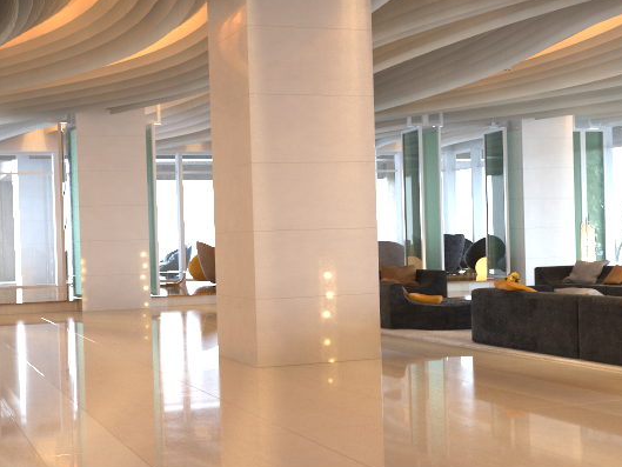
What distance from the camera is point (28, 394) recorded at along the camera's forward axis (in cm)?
816

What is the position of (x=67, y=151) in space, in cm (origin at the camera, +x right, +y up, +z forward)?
(-455, 153, 1938)

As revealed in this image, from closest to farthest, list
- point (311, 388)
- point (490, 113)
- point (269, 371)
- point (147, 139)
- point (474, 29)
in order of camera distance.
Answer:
point (311, 388), point (269, 371), point (474, 29), point (147, 139), point (490, 113)

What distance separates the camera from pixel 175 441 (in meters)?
6.05

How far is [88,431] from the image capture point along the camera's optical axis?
21.2ft

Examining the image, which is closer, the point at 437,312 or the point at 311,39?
the point at 311,39

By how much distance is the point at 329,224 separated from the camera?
9787mm

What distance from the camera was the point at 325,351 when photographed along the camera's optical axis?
9749mm

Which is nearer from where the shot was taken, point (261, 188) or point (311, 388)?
point (311, 388)

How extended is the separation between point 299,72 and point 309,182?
40.4 inches

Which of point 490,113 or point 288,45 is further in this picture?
point 490,113

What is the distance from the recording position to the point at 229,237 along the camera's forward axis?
10.2 m

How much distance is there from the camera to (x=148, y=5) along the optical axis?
1124 cm

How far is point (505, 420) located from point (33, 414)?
3.21 metres

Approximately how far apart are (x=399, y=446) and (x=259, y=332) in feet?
12.8

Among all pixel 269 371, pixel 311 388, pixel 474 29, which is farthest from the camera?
pixel 474 29

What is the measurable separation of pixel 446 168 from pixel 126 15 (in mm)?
18576

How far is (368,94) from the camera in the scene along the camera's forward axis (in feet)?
32.7

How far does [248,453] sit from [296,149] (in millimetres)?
4482

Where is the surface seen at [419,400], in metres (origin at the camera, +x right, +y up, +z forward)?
(0.76, -1.18, 7.35)

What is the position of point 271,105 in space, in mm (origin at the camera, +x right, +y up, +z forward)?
(-369, 1174, 9593)

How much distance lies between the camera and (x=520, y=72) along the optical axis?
57.4 ft

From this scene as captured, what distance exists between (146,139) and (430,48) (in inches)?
307
